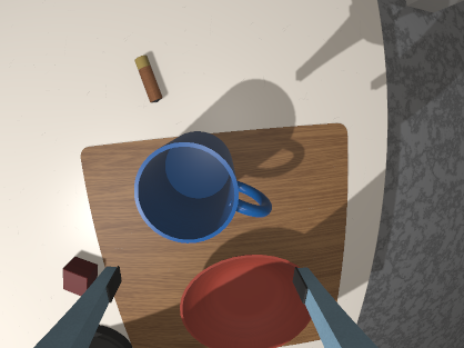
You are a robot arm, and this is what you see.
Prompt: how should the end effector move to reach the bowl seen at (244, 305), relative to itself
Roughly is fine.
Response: 46 millimetres right, 177 millimetres down, 186 millimetres forward

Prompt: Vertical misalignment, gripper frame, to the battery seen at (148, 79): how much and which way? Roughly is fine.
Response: 99 millimetres up

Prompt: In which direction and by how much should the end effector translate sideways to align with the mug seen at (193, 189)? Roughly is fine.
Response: 16 millimetres left

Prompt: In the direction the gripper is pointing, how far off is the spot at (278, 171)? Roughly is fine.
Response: 189 millimetres

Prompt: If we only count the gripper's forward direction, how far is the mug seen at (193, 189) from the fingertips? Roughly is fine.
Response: 189 millimetres

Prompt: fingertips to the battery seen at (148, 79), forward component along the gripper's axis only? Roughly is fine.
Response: 182 millimetres

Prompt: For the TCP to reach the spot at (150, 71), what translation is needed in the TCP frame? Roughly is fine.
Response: 60 millimetres left, 107 millimetres up, 184 millimetres forward

